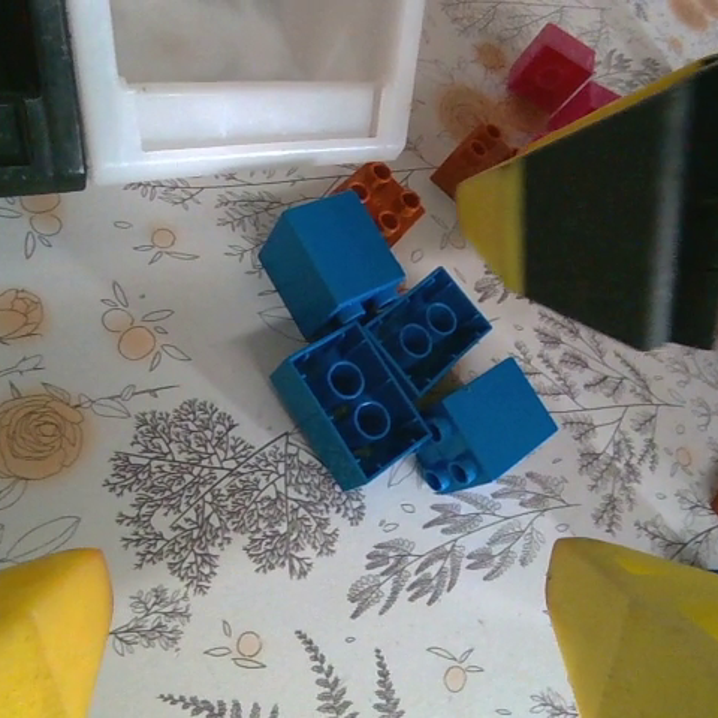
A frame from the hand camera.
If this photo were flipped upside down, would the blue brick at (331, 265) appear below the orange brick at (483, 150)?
no

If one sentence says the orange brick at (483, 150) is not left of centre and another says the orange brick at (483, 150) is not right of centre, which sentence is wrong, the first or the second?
the second

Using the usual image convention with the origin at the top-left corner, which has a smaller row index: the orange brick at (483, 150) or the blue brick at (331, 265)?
the orange brick

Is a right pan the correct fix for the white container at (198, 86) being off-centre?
no

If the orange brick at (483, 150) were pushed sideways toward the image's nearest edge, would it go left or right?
right

